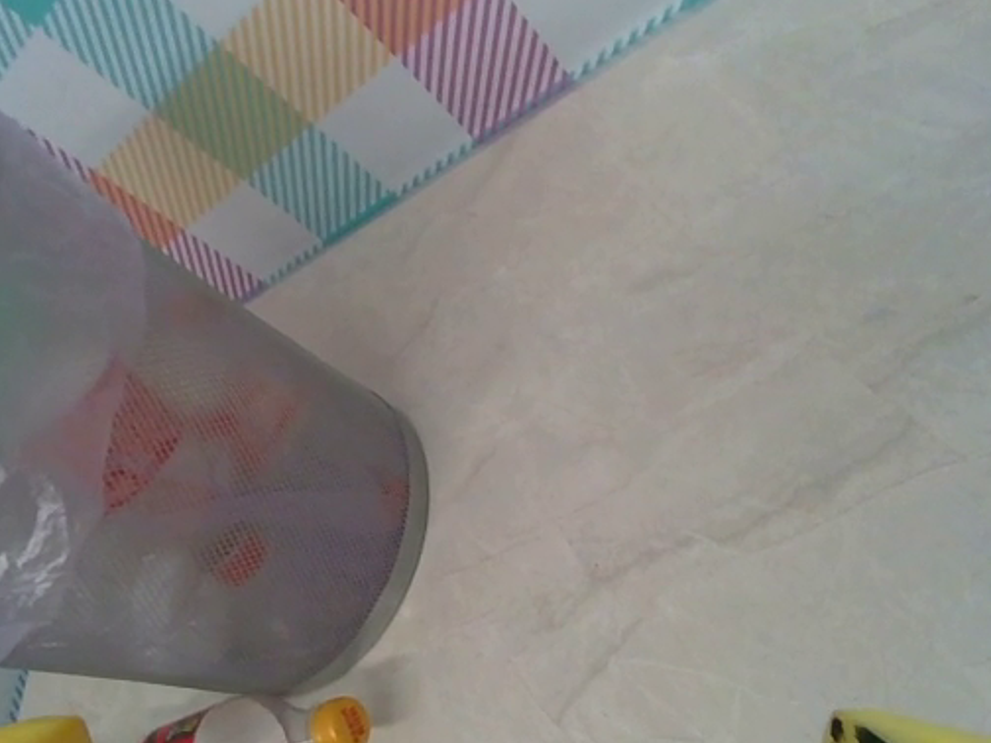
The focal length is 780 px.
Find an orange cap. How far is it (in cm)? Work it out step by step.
Location: (341, 726)
Endpoints: (311, 740), (369, 715)
Apparent size = sqrt((369 - 311)**2 + (740 - 715)**2) = 63 px
Real size ~ 3.2 cm
Depth = focal length * real size / apparent size = 780 * 3.2 / 63 = 39.6 cm
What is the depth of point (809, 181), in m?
0.377
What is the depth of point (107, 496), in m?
0.312
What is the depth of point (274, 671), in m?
0.436
